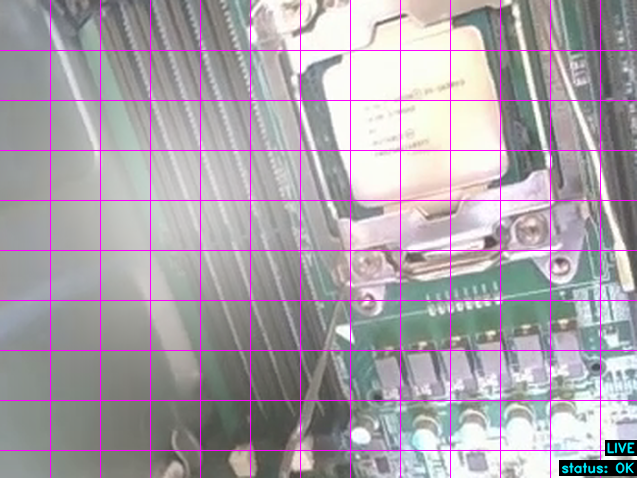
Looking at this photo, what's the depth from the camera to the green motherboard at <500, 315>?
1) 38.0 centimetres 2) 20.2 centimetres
2
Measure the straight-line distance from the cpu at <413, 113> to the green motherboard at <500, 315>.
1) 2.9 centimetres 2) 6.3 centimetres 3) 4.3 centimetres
2
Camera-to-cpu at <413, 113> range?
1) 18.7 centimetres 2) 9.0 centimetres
1
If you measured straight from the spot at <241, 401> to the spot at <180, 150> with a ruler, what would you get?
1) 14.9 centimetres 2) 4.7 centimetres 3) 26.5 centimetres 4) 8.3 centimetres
4
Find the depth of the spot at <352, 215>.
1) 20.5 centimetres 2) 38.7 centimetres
1
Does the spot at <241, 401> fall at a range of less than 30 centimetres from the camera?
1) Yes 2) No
1
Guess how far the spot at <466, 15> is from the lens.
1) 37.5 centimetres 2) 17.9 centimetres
2
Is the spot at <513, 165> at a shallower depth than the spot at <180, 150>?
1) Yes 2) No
1
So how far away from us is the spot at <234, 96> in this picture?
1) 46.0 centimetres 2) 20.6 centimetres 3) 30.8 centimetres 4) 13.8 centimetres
2
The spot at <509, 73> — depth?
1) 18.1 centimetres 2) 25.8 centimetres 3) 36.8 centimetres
1
